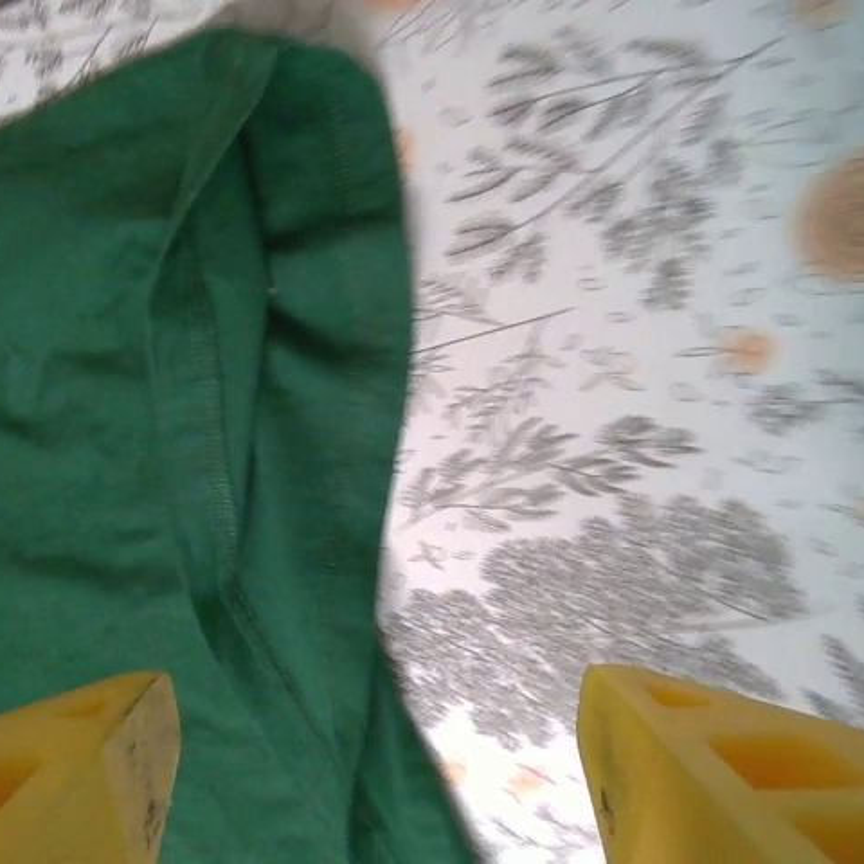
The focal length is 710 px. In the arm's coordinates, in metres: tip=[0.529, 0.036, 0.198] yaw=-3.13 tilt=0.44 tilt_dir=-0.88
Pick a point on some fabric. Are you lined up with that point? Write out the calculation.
Fabric: pixel (98, 368)
Where the gripper would land: (505, 479)
Offset right in the image ~ -0.173 m
Offset up in the image ~ 0.043 m
Image right, in the arm's axes = (cos(yaw), sin(yaw)) = (cos(-3.13), sin(-3.13)) = (-1.000, -0.012)
Image up, in the arm's axes = (-sin(yaw), cos(yaw)) = (0.012, -1.000)
Move = offset right * image right + offset up * image up = -0.173 * (-1.000, -0.012) + 0.043 * (0.012, -1.000) = (0.174, -0.041) m
New position = tip + move = (0.529, 0.036) + (0.174, -0.041) = (0.703, -0.005) m
Distance to move = sqrt(0.174**2 + (-0.041)**2) = 0.179 m
Lined up (within 0.02 m)? 0.179 >= 0.02, so no
